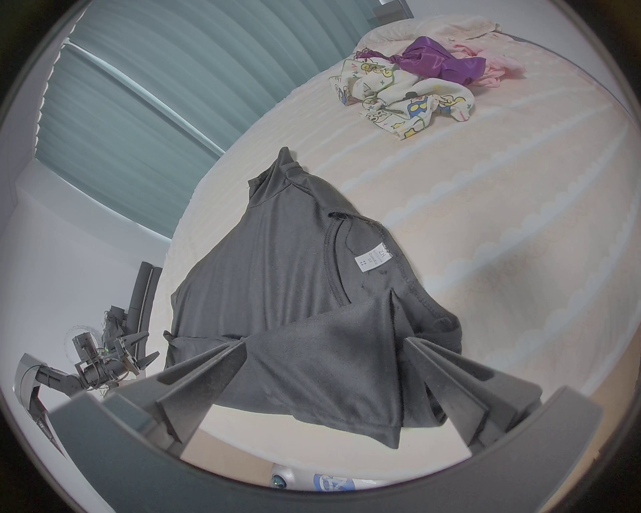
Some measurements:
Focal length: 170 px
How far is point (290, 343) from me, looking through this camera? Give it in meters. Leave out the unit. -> 0.146
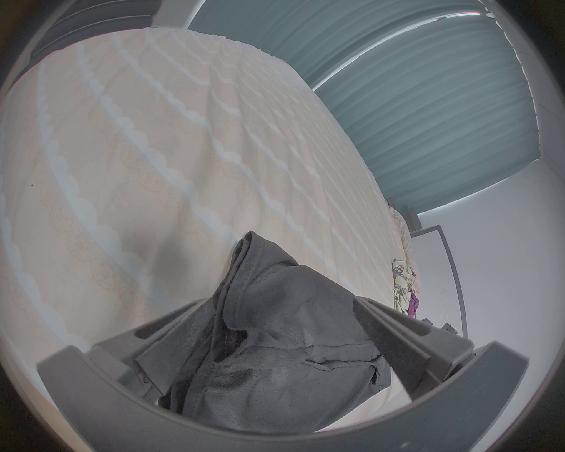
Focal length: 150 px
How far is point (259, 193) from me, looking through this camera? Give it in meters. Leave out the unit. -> 0.192
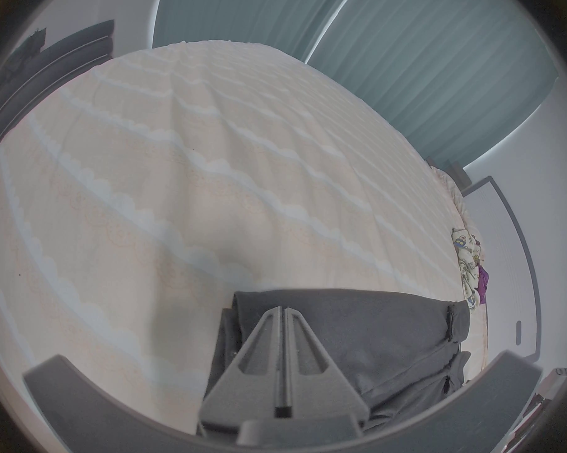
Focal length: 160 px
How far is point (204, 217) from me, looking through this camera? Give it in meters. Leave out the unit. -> 0.118
